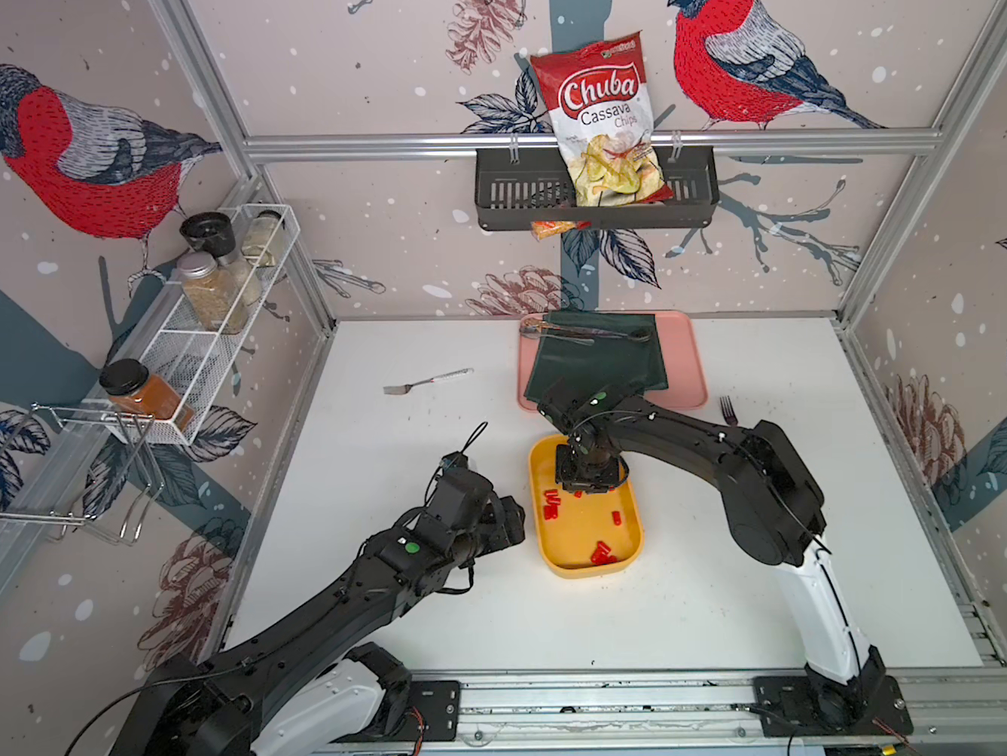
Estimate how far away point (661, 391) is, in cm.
110.0
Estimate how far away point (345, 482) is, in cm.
100.3
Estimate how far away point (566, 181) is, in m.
0.91
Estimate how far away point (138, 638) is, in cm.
73.7
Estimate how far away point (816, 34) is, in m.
0.85
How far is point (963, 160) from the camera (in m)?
0.94
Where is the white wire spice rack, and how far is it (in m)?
(158, 394), 0.647 m
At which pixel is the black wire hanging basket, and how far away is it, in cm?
(512, 194), 108.1 cm
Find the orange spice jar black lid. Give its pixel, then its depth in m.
(129, 384), 0.596 m
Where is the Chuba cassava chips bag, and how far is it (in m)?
(597, 95), 0.830 m
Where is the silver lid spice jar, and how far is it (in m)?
(212, 289), 0.727 m
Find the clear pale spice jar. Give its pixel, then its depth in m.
(259, 232), 0.871 m
